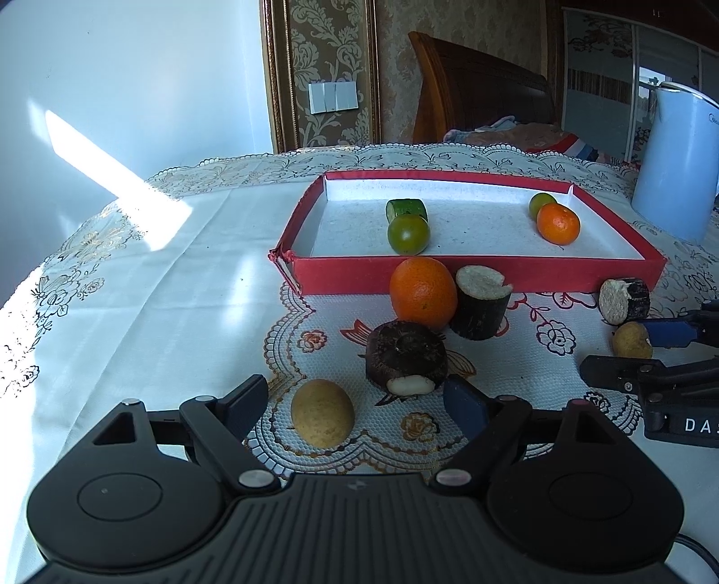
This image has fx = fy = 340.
Prompt: How wide does the dark root chunk measure? Tell me briefly.
Response: The dark root chunk measures 4cm across.

Prompt: From where this photo was taken, how far away is the dark cut cylinder? Tell me briefly.
Response: Relative to the camera, the dark cut cylinder sits at a depth of 17cm.

Prompt: Determine the physical width of the tan round fruit. Tell me briefly.
Response: A grasp on the tan round fruit requires a jaw opening of about 3cm.

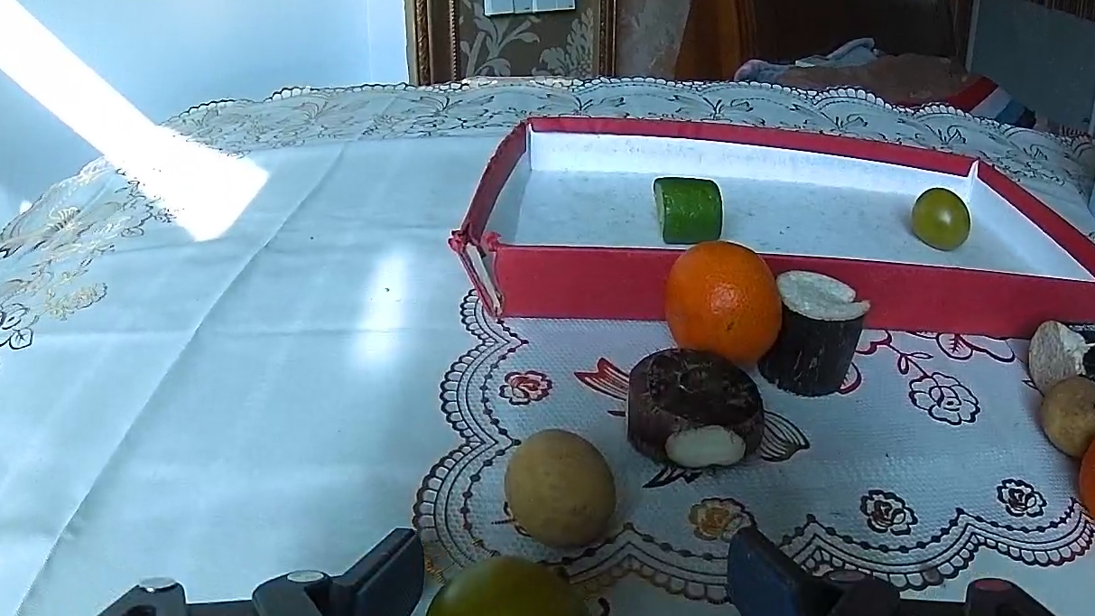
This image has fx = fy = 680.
Prompt: How wide does the brown round fruit measure? Tell me briefly.
Response: The brown round fruit measures 3cm across.

Prompt: From where this photo was taken, how far away is the orange? Tell me briefly.
Response: Relative to the camera, the orange sits at a depth of 21cm.

Prompt: Determine the physical width of the orange. Tell me briefly.
Response: A grasp on the orange requires a jaw opening of about 4cm.

